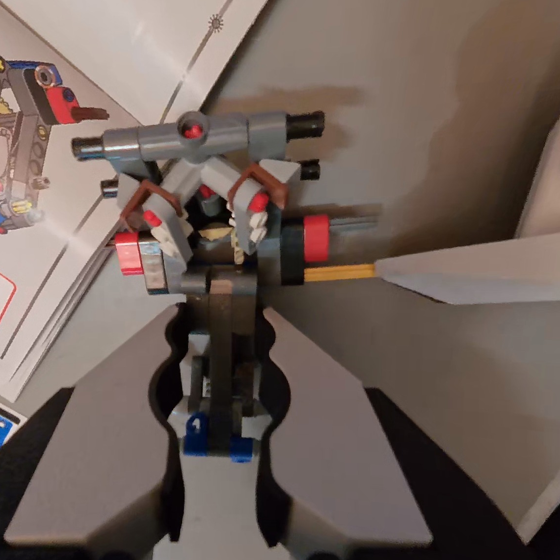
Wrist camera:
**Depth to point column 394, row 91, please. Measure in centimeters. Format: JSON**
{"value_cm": 14.4}

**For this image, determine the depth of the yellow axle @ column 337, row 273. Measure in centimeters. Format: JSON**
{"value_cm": 14.4}

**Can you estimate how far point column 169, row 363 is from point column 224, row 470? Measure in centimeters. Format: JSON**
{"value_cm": 11.3}

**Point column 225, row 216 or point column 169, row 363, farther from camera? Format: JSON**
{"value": "point column 225, row 216"}

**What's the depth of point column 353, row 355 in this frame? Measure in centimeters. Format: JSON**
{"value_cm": 16.9}

